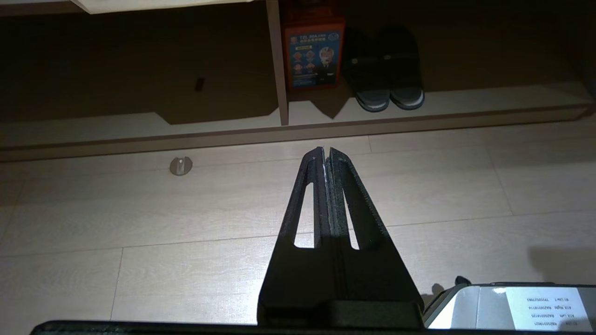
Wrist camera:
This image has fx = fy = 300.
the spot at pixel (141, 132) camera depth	755 mm
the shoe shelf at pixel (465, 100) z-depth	774 mm
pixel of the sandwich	not in frame
